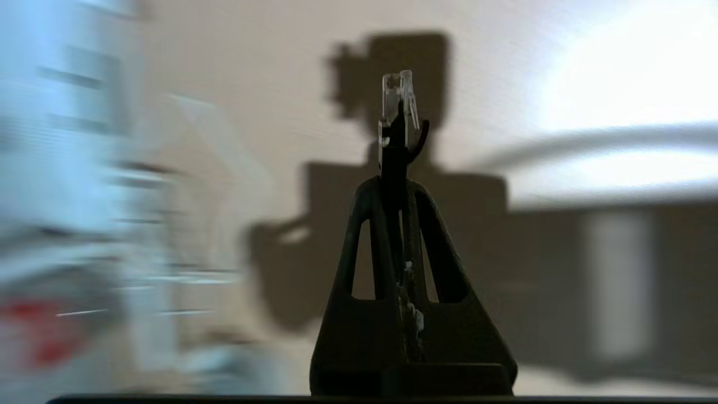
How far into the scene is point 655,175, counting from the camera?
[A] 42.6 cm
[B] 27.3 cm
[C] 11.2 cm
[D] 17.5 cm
D
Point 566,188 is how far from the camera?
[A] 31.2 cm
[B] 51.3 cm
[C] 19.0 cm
C
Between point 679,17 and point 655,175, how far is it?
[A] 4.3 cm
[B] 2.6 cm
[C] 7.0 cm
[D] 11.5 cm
C
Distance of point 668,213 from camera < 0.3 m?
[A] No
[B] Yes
B
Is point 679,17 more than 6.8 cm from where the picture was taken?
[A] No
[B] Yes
B
